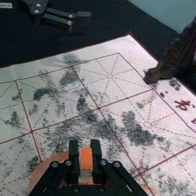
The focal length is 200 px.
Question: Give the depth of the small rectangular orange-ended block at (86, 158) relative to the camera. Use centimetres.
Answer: 14.9 cm

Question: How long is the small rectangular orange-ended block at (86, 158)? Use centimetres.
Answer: 1.7 cm

